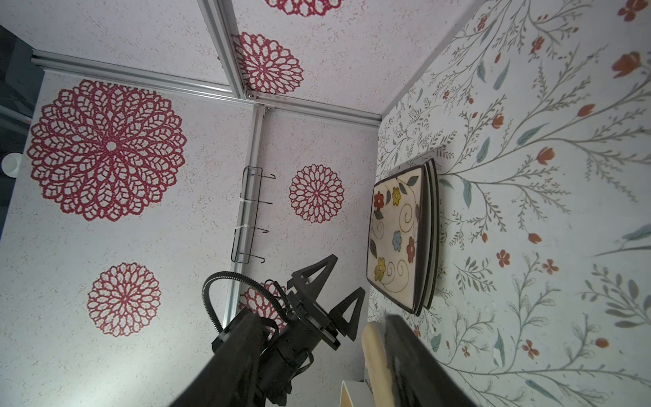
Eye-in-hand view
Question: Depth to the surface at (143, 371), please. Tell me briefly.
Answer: The scene depth at the surface at (143, 371) is 56.9 centimeters.

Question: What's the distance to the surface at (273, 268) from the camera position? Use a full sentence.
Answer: The range from the camera to the surface at (273, 268) is 64.7 centimeters.

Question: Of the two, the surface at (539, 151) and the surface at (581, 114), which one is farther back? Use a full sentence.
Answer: From the camera's viewpoint, the farther of the surface at (539, 151) and the surface at (581, 114) is the surface at (539, 151).

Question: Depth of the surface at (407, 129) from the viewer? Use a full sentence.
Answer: The surface at (407, 129) appears at a camera distance of 50.2 centimeters.

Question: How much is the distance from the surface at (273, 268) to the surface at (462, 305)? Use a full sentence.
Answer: From the surface at (273, 268) to the surface at (462, 305) it is 48.2 centimeters.

